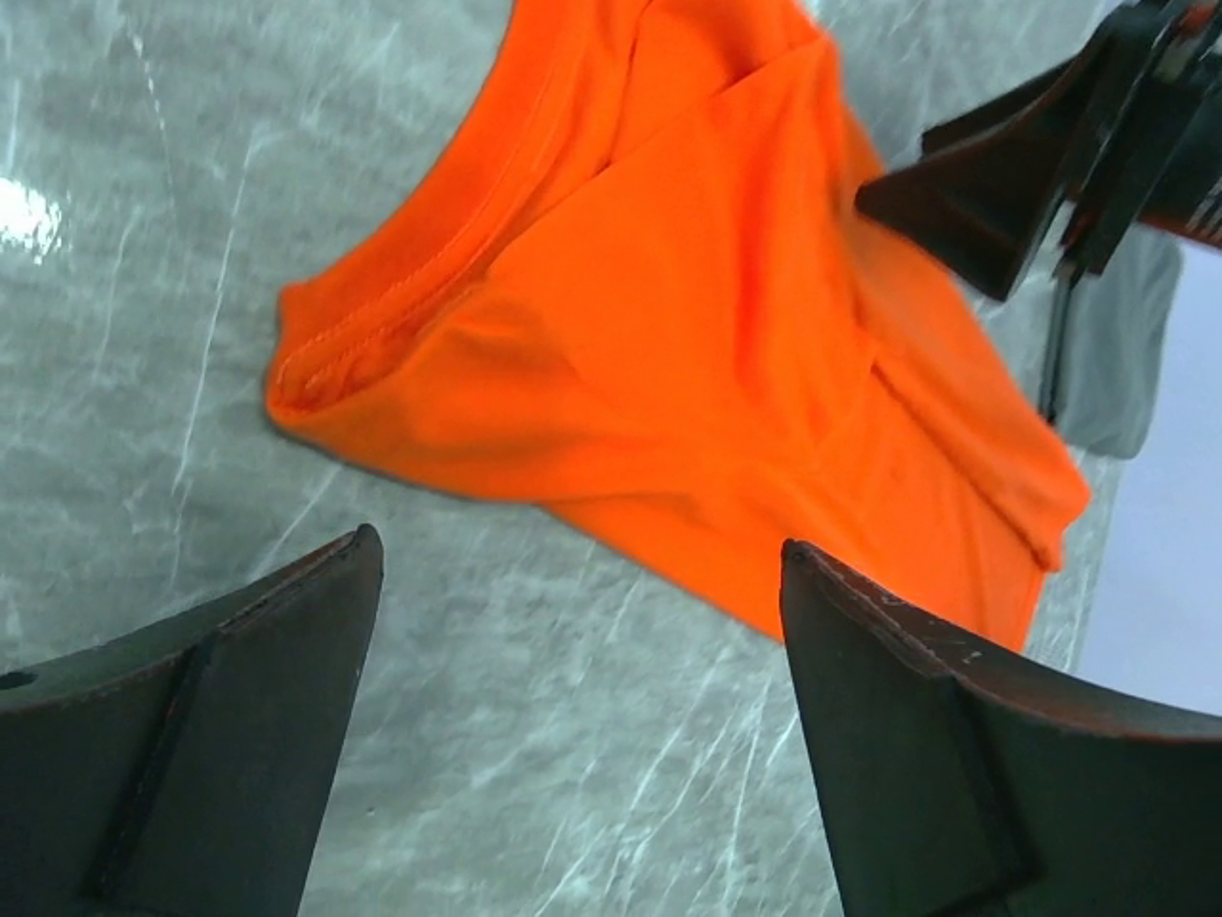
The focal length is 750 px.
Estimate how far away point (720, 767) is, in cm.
36.3
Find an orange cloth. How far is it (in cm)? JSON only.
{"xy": [631, 319], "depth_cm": 26.9}
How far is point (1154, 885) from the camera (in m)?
0.052
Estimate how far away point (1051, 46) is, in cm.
51.9
